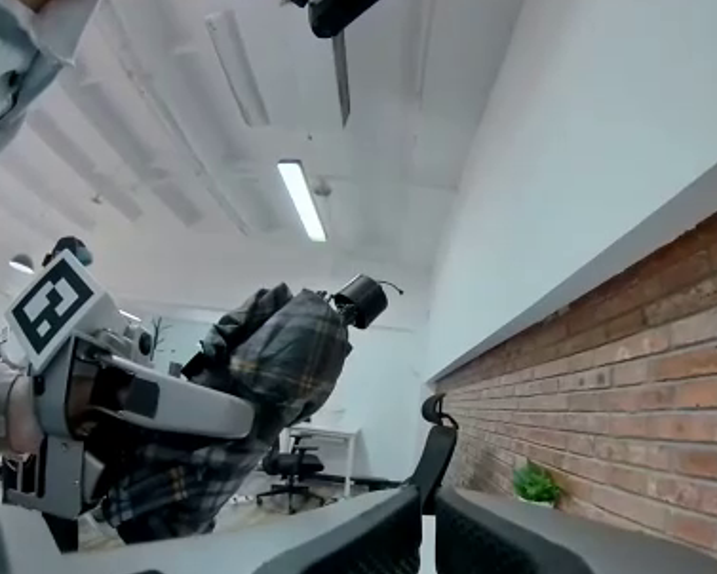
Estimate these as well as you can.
Checking: how far is the umbrella at [261, 358] from my camera right now? [meters]
=> 0.19
Can you tell how far the spot at [596, 508] is from the camera? [meters]
=> 0.41
Give me the depth of the spot at [170, 346]. [meters]
=> 4.74
